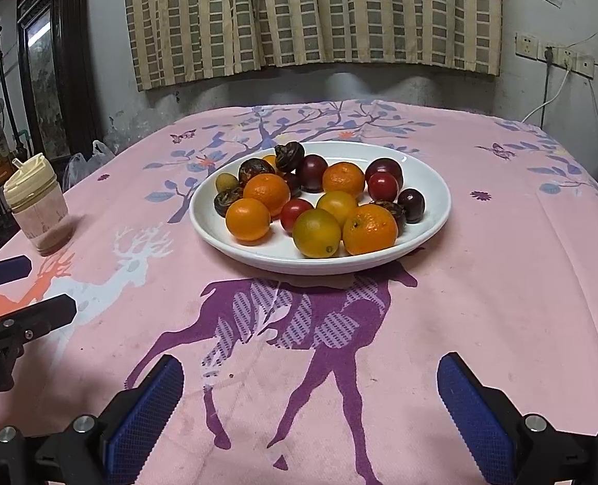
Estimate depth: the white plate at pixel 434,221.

Approx. 25.4 centimetres.

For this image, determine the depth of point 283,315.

Approx. 21.6 centimetres.

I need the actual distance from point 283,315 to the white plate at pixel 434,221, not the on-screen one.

Approx. 14.9 centimetres.

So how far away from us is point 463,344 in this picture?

Approx. 17.6 centimetres.

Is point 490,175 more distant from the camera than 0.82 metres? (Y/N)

N.

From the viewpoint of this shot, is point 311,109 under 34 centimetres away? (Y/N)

N.

